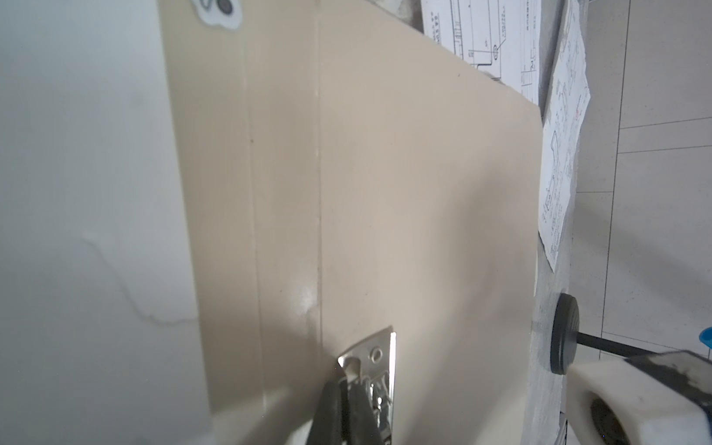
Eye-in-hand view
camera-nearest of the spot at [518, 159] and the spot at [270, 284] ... The spot at [270, 284].
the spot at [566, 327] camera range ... 44.4 cm.
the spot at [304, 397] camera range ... 9.4 cm.
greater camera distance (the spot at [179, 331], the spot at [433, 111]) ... The spot at [433, 111].
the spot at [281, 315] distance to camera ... 8.5 cm.
